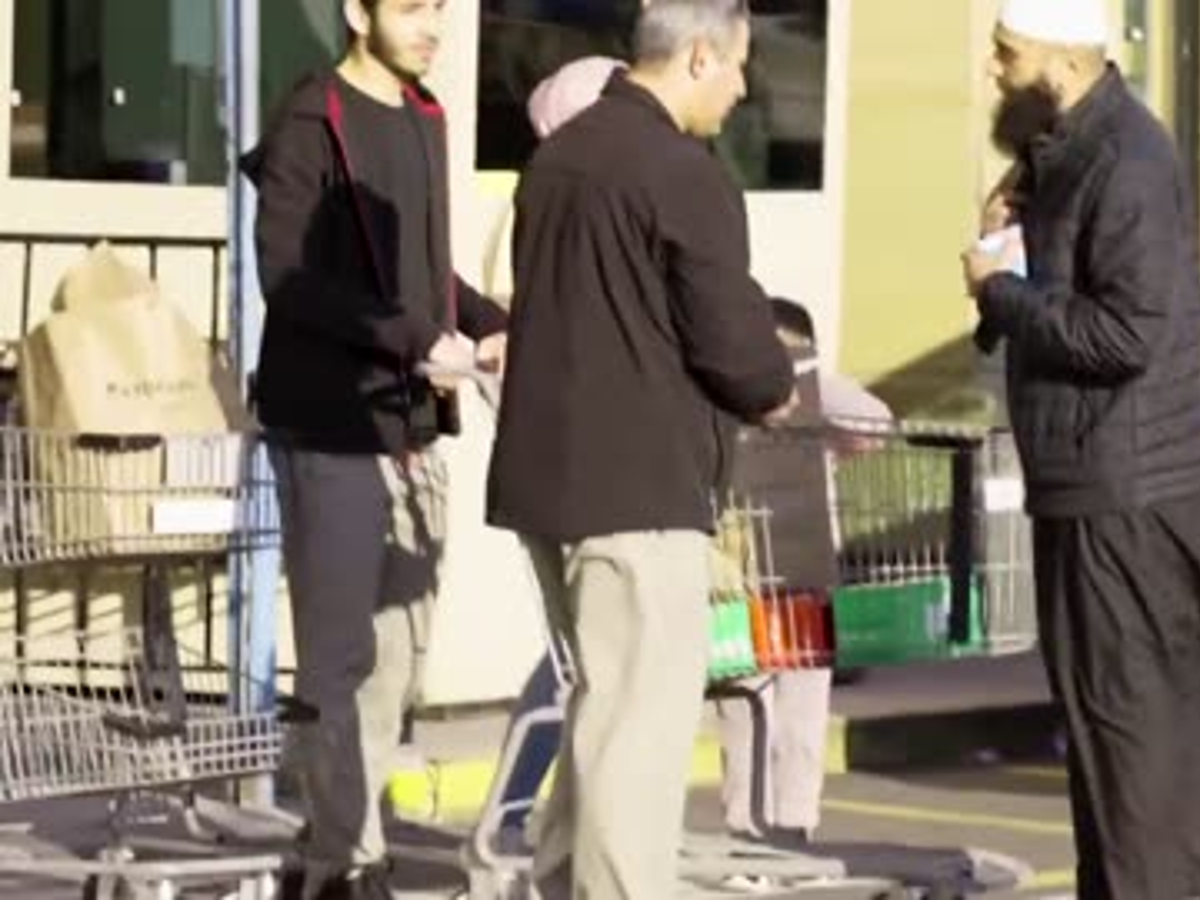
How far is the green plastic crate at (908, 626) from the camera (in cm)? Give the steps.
Endpoints: (834, 628), (984, 612)
Real size ≈ 29.7 cm
Size in pixels = √((984 − 834)² + (628 − 612)²) = 151 px
Focal length ≈ 7460 px
Depth = focal length × real size / size in pixels = 7460 × 29.7 / 151 = 1467.3 cm
